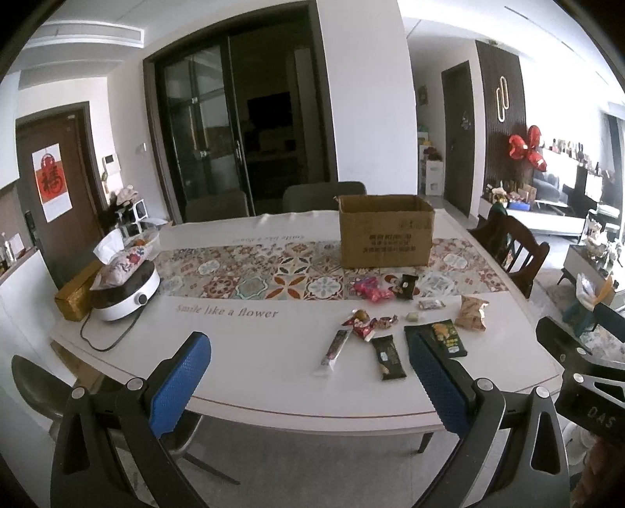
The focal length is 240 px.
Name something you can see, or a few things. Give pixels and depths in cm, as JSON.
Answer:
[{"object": "bench", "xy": [254, 344], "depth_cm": 42.0}, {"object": "white cooker", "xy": [125, 295], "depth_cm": 48.6}, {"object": "long thin stick packet", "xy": [334, 350], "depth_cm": 37.5}]

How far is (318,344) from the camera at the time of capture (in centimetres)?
40.7

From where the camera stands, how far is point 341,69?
1194 mm

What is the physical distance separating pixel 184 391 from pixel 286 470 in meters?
0.972

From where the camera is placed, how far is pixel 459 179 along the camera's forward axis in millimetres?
2730

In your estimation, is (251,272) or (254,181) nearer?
(251,272)

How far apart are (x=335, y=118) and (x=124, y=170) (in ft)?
6.666

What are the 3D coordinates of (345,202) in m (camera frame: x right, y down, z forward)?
(0.100, -0.175, 0.642)

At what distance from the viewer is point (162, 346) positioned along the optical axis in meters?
0.422

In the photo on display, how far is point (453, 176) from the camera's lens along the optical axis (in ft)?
9.500

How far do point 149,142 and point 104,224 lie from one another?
864 millimetres

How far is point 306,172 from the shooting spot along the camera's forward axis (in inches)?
72.26

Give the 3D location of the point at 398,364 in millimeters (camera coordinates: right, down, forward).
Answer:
(139, 154, 338)

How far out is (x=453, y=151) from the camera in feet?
9.046

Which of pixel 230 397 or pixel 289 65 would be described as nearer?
pixel 230 397

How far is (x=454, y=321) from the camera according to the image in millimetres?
399

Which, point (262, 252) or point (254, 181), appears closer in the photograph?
point (262, 252)

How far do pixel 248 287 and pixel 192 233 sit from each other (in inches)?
22.82
